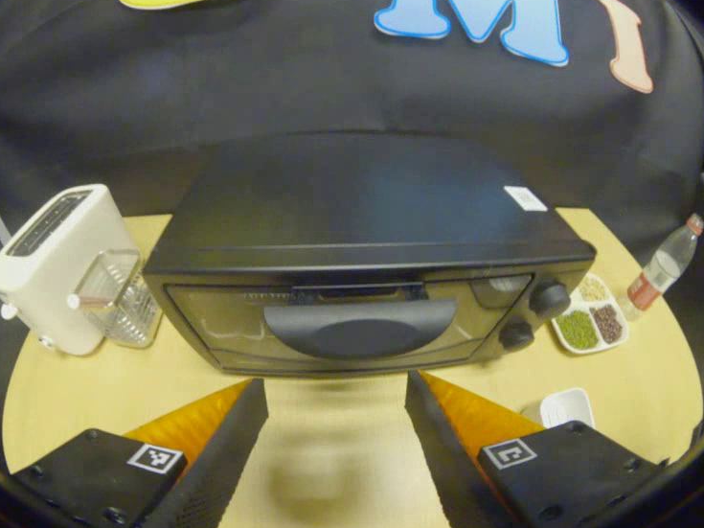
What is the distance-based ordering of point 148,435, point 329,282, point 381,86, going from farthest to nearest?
point 381,86
point 329,282
point 148,435

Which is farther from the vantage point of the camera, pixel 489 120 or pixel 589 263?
pixel 489 120

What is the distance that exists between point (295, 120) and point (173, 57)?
25.5 centimetres

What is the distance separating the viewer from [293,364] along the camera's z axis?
0.790 feet

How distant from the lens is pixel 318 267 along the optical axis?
152 millimetres

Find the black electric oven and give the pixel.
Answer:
(367, 228)

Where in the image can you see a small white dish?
[566,409]

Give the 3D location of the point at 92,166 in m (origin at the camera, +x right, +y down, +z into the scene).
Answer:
(-0.542, -0.225, 0.437)

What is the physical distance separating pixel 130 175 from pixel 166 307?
1.682 ft

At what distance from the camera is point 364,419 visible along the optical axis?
237 millimetres

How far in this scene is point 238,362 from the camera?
236mm

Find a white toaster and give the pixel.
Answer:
(51,267)

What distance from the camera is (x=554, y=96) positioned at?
413 mm

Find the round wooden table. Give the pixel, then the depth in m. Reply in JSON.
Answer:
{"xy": [100, 387], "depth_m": 0.216}

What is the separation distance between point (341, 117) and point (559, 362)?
514 millimetres

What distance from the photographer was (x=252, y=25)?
1.010 ft

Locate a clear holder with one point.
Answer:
(118, 295)

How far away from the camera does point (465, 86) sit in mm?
419

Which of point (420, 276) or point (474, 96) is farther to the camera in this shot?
point (474, 96)

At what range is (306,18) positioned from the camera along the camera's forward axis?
0.312 metres

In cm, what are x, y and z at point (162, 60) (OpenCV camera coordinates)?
(-30.4, -37.5, 31.9)

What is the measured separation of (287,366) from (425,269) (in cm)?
15.9

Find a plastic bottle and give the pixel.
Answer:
[663, 267]
